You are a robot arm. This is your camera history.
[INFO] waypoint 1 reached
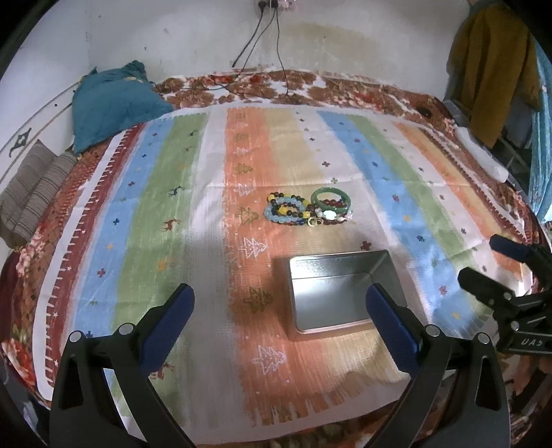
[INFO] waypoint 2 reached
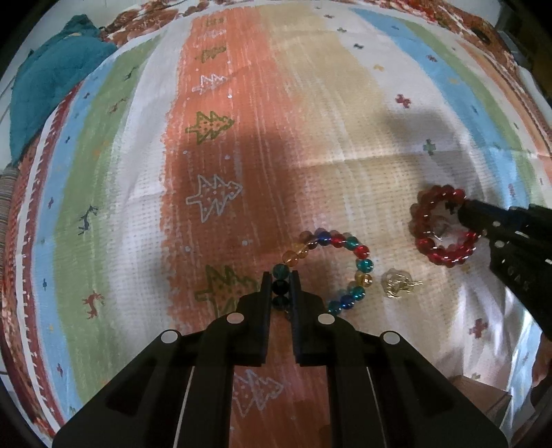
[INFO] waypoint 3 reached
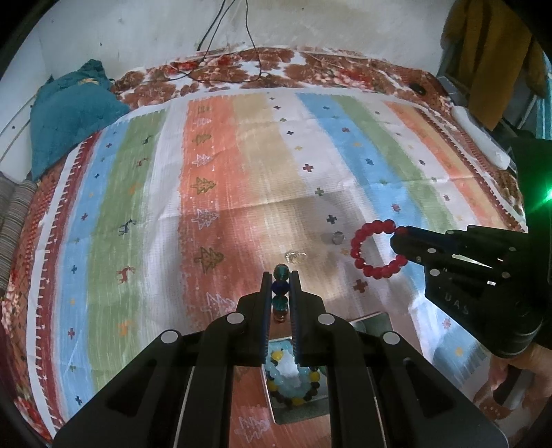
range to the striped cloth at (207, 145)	390 mm
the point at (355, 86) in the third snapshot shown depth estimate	640 mm
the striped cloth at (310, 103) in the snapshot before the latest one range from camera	161 mm
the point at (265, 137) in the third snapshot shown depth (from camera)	414 mm
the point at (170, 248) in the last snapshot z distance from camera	272 mm
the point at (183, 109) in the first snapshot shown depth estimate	620 mm
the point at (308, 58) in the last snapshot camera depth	649 mm
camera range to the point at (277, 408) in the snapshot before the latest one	101 mm
